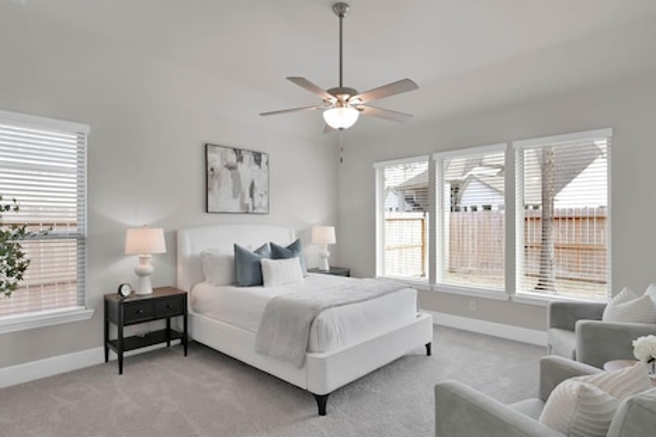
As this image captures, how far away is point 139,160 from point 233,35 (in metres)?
1.62

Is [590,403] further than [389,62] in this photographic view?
No

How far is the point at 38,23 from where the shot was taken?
11.1 feet

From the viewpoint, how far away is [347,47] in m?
3.85

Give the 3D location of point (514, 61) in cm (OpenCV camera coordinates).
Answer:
(187, -157, 403)

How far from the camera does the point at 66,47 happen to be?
11.7ft

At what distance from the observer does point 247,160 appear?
5.15 m

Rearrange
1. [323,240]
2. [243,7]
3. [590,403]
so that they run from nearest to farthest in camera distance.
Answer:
[590,403] → [243,7] → [323,240]

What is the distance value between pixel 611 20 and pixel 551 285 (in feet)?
8.68

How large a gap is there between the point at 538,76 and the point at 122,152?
4.34 meters

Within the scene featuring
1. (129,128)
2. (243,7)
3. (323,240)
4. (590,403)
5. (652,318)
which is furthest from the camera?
(323,240)

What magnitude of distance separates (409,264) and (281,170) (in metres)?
2.30

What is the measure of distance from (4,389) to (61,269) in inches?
41.5

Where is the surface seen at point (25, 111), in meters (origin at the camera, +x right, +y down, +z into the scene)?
(-2.61, -0.92, 3.40)

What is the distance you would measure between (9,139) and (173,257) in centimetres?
185

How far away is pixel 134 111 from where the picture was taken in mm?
4110

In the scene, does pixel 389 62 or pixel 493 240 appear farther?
pixel 493 240

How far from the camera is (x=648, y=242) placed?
381 cm

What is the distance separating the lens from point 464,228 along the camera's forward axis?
5.17 metres

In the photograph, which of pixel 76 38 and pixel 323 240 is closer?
pixel 76 38

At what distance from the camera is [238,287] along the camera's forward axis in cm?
413

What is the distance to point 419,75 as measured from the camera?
4454mm

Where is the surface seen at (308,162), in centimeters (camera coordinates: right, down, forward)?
(-30, -84, 599)
